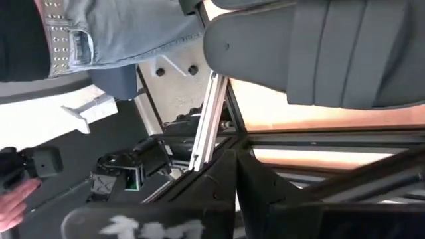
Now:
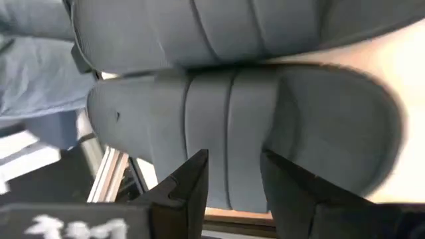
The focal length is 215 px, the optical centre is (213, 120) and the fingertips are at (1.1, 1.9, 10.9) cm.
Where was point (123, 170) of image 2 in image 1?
[223, 96]
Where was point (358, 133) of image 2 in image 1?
out of view
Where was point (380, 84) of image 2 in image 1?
out of view
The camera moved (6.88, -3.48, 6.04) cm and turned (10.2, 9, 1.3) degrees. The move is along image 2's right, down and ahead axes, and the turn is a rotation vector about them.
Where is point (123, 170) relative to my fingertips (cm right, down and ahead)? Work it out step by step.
Match in image 1: (223, 96)
Lens distortion: small
With the camera's turn undone = (223, 96) rotated by (-10.2, -9, -1.3) degrees = (189, 135)
Disparity in x = 189 − 123 = 66 px
Pixels from centre = 189 − 213 = -24 px
Depth = (focal length × move right − pixels from centre × move ahead) / disparity = (215 × 6.88 − (-24) × 6.04) / 66 = (1479.2 − (-144.96)) / 66 = 1624.16 / 66 = 24.6 cm
Right of the camera = (x − centre x) × depth / focal length = (123 − 213) × 24.6 / 215 = -10.3 cm
Down from the camera = (y − centre y) × depth / focal length = (170 − 120) × 24.6 / 215 = 5.7 cm
From the fingertips = (right, down, depth) − fingertips = (-10.3, 5.7, 24.6) − (1.1, 1.9, 10.9) = (-11.4, 3.8, 13.7) cm
Between the fingers? no
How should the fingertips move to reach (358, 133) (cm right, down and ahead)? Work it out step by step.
Match in image 1: out of view, so can't triangulate
Depth ≈ 11.3 cm
Right of the camera = (x − centre x) × depth / focal length = (358 − 213) × 11.3 / 215 = 7.6 cm
Down from the camera = (y − centre y) × depth / focal length = (133 − 120) × 11.3 / 215 = 0.7 cm
From the fingertips = (right, down, depth) − fingertips = (7.6, 0.7, 11.3) − (1.1, 1.9, 10.9) = (6.5, -1.2, 0.4) cm
Between the fingers? no
